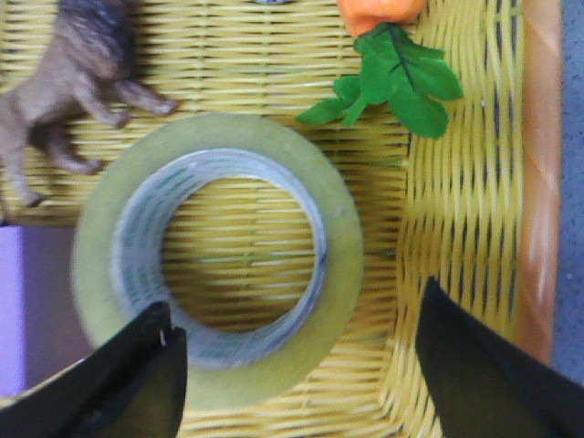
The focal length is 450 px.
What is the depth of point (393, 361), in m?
0.214
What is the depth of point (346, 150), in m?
0.233
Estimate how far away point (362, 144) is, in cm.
23.4
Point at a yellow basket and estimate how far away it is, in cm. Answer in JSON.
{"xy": [537, 182], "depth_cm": 16.3}
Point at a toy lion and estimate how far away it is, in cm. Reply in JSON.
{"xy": [83, 64], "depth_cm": 21.0}
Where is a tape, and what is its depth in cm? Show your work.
Position in the image: (343, 245)
Opposite edges: (101, 178), (340, 333)
Size in pixels = sqrt((340 - 101)^2 + (333 - 178)^2) = 285 px
Real size ≈ 11.3 cm
Distance = focal length * real size / size in pixels = 450 * 11.3 / 285 = 17.8 cm
